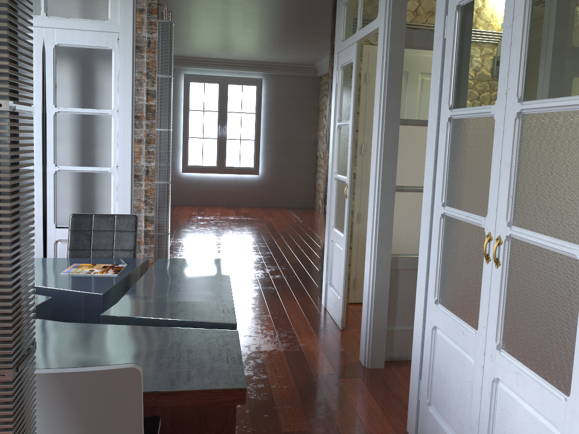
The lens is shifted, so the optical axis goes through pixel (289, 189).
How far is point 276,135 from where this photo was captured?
1052 centimetres

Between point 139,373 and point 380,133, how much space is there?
2278 mm

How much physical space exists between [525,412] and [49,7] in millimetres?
4097

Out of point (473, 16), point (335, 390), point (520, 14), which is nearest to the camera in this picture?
point (520, 14)

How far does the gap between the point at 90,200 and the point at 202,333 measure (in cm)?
250

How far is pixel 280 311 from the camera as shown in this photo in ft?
14.0

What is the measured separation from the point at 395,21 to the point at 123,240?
2202mm

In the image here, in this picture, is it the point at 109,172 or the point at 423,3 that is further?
the point at 423,3

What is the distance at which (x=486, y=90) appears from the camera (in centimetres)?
195

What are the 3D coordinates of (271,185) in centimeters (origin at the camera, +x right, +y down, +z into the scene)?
(-39, -8, 1061)

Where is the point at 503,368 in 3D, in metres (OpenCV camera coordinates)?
(0.75, 0.63, 1.76)

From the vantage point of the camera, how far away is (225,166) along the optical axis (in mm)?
10305

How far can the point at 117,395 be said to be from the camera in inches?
46.0

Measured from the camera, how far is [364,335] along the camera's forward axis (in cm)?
326

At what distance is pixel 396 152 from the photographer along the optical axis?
3.12m

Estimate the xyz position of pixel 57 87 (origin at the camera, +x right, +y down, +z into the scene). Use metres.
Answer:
(-1.85, -0.80, 3.98)

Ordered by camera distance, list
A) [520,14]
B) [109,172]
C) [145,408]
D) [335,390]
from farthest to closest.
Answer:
[109,172] → [335,390] → [520,14] → [145,408]

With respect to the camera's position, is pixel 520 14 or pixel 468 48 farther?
pixel 468 48

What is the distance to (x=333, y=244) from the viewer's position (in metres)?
4.21

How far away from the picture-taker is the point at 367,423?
261cm

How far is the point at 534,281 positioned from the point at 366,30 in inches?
88.2

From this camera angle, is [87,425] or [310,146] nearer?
[87,425]

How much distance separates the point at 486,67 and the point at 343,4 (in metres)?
2.37
